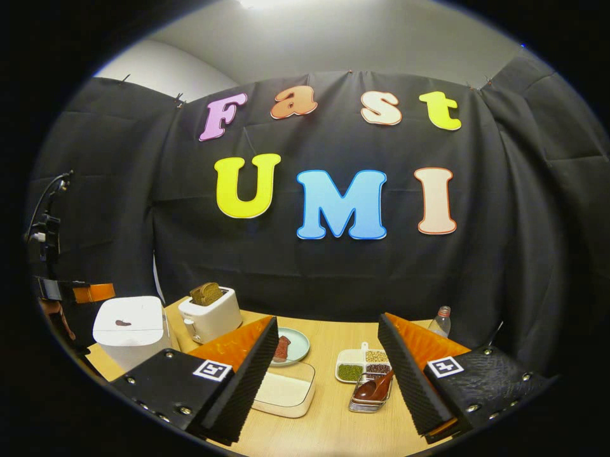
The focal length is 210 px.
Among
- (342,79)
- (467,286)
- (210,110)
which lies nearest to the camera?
(467,286)

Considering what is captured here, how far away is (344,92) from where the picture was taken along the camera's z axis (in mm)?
757

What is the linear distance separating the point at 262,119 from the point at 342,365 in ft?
3.68

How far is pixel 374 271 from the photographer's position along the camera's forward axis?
0.76 metres

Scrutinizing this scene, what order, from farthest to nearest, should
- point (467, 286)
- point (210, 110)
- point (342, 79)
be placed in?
point (210, 110), point (342, 79), point (467, 286)

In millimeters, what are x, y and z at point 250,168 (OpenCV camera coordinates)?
(-247, -299, 847)

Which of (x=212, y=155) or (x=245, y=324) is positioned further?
(x=212, y=155)

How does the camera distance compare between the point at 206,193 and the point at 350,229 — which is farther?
the point at 206,193

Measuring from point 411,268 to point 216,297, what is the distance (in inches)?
28.60

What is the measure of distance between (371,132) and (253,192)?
58.1cm

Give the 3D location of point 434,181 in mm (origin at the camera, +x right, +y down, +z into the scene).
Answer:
(518, -224, 690)

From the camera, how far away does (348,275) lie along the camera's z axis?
0.78 metres

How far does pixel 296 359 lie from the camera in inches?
18.36

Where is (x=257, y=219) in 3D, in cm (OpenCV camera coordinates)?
(-20.1, -4.4, 85.0)

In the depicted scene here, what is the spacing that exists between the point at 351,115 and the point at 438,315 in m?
0.90

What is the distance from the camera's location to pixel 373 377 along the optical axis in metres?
0.36

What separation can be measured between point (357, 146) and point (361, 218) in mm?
342

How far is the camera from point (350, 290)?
2.562ft

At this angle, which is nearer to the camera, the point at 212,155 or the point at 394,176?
the point at 394,176

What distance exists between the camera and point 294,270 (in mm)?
829

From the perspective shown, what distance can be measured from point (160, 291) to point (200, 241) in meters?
0.51

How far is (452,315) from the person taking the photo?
624mm

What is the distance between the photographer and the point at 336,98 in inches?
30.06
